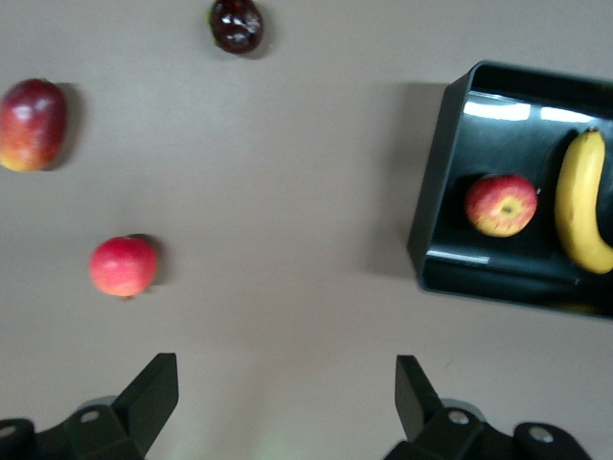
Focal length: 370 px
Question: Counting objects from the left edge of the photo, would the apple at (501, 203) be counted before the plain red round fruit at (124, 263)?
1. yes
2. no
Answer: 2. no

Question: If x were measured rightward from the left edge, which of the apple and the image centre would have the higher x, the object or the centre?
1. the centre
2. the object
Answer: 2. the object

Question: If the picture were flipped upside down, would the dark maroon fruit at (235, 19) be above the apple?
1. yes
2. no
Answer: 2. no

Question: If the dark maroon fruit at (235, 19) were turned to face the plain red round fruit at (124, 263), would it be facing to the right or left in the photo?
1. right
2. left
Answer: 2. left

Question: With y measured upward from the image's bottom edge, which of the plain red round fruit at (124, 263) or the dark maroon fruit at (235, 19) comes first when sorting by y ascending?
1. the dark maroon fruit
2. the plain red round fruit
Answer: 2. the plain red round fruit

